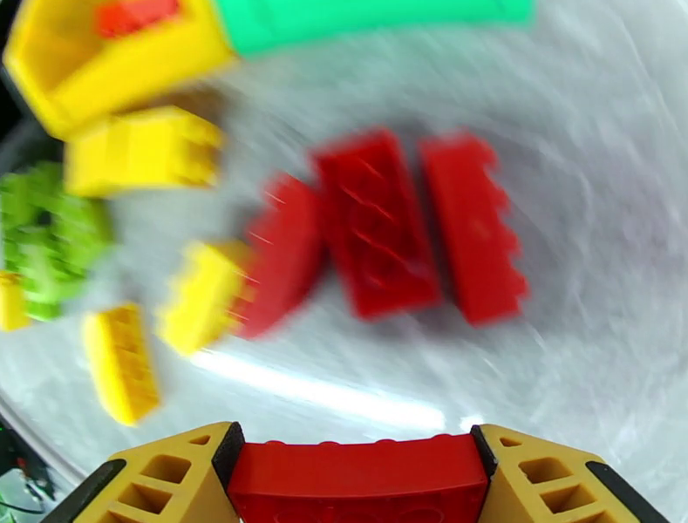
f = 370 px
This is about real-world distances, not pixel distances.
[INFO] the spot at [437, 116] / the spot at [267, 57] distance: 8cm
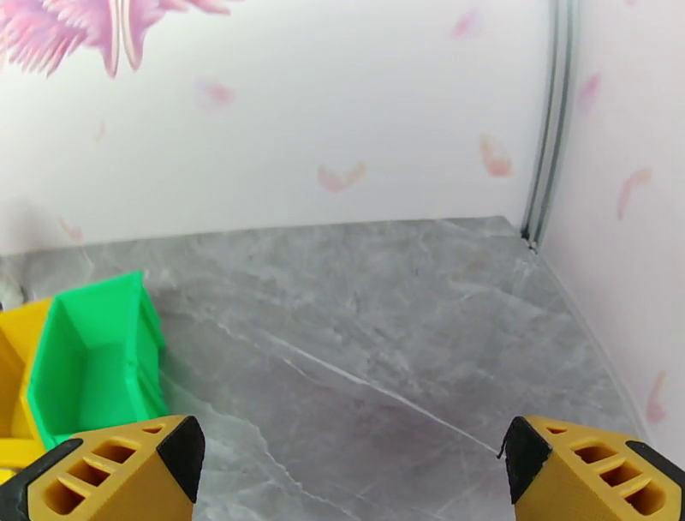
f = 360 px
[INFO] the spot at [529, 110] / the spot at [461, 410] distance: 40cm
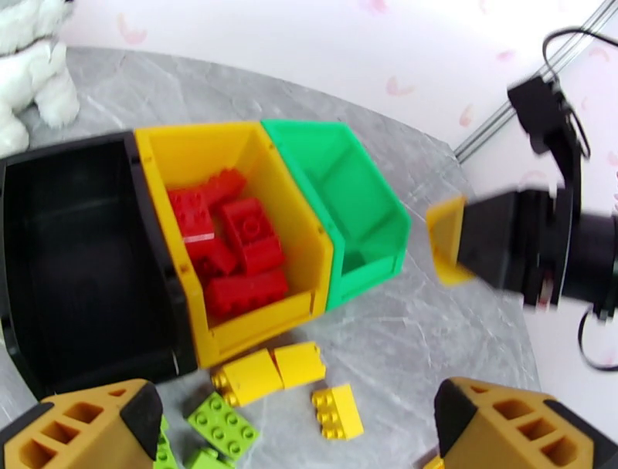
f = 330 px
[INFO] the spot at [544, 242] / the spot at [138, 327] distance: 27cm
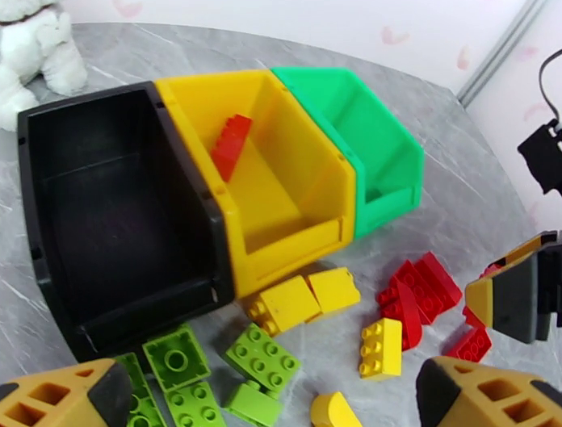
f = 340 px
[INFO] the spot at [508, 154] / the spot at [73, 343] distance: 85cm
